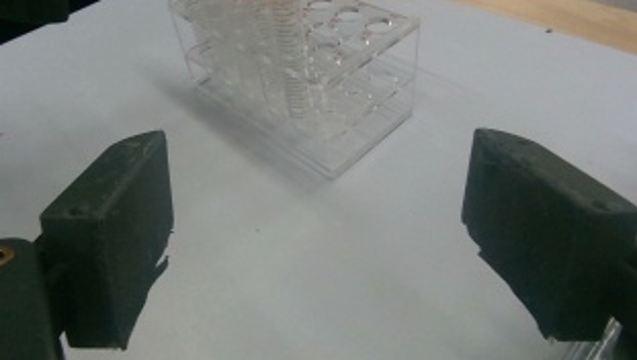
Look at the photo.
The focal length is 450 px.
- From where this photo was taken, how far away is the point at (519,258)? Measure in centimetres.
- 9.0 centimetres
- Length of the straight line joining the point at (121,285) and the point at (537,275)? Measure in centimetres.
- 7.5 centimetres
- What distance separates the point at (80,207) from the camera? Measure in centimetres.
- 6.9 centimetres
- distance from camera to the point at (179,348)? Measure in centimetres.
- 21.3 centimetres
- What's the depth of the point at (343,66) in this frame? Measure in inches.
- 9.0 inches
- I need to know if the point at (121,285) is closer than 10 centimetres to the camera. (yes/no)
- Yes
